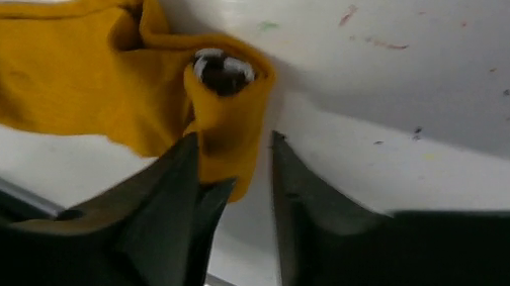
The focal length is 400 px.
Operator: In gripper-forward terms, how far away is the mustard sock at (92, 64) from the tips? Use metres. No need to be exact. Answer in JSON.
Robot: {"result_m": 0.06}
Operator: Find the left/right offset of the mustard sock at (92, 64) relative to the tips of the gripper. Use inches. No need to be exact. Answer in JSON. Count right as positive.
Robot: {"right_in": -3}
